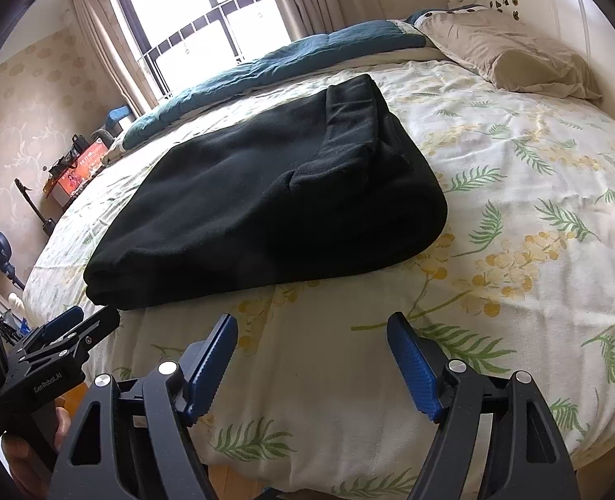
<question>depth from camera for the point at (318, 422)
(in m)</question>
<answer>about 0.102m</answer>
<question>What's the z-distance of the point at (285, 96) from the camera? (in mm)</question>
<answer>about 533mm</answer>
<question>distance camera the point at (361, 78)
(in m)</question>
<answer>about 0.180m</answer>
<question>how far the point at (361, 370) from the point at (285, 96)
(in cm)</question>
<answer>about 61.4cm</answer>
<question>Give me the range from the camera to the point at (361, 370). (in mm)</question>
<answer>about 112mm</answer>
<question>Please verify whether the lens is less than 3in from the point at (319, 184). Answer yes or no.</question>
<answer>no</answer>
